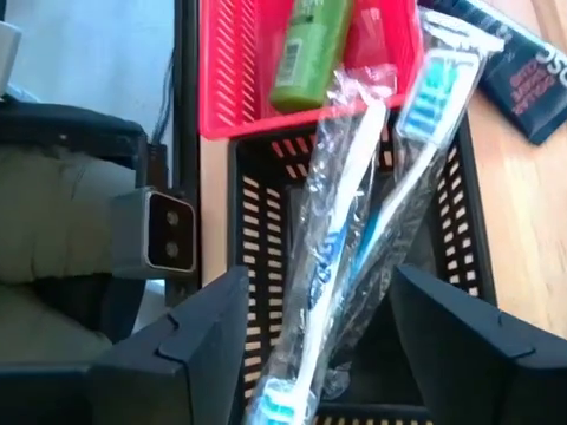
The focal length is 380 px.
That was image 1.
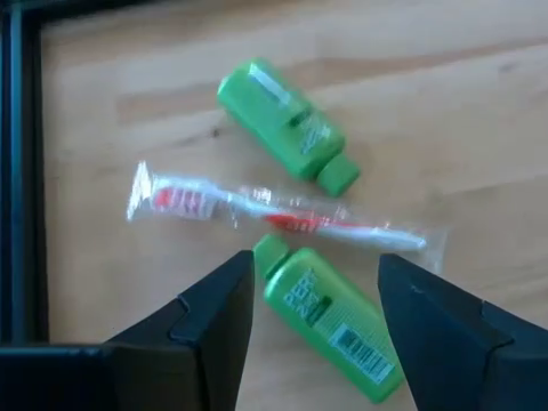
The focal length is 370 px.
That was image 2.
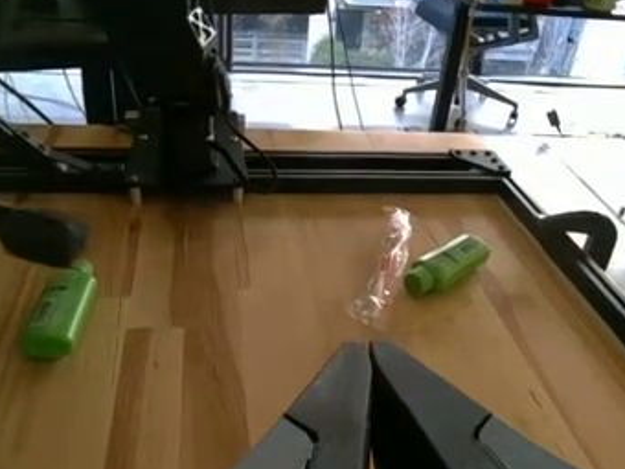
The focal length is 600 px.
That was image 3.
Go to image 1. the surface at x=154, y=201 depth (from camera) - 209 mm
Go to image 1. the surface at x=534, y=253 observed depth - 189 mm
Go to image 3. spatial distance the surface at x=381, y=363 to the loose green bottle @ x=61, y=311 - 396 mm
